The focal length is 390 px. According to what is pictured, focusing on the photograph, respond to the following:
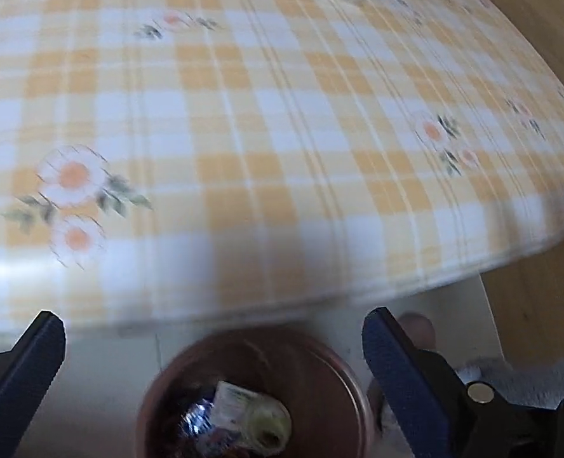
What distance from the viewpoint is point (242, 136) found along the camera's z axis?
234 mm

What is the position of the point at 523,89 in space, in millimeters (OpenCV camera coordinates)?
(338, -176, 435)

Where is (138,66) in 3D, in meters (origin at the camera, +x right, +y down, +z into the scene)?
(-0.095, -0.111, 0.236)

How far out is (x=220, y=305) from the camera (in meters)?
0.194

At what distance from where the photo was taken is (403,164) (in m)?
0.270

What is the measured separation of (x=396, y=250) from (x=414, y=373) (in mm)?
161

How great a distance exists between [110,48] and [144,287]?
0.176 m

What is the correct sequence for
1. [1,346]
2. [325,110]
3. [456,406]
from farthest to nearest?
[325,110], [1,346], [456,406]

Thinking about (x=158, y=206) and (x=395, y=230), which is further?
(x=395, y=230)

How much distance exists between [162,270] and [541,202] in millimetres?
346

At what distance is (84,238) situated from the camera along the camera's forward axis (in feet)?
0.570

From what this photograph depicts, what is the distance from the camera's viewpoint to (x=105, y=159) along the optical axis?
19.6 cm

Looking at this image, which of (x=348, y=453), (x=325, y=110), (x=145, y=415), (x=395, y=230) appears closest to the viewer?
(x=395, y=230)

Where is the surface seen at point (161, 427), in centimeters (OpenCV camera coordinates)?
(-16.7, 30.1, 51.0)

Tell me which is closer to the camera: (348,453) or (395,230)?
(395,230)

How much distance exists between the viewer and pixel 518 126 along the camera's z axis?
0.373 meters

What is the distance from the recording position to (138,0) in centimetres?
27.3

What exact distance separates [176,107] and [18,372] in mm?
193

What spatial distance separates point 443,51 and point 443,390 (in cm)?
42.3

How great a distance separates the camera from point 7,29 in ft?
0.713

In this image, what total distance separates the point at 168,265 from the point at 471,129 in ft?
0.972

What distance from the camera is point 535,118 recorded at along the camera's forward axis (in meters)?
0.405

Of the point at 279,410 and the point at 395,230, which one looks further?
the point at 279,410
